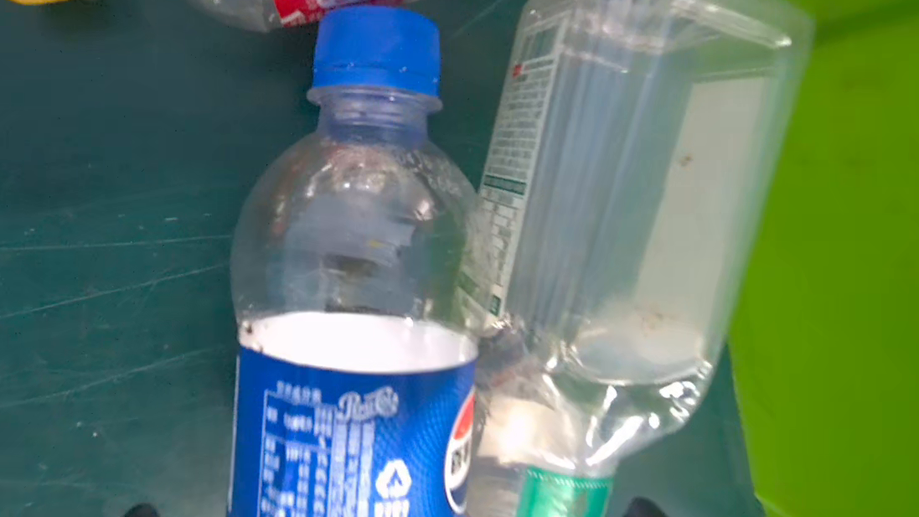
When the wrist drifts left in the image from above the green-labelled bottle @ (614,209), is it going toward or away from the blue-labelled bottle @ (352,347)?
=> toward
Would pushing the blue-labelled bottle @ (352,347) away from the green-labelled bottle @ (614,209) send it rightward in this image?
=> no
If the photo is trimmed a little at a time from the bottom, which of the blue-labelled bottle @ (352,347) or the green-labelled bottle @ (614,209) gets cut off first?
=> the blue-labelled bottle
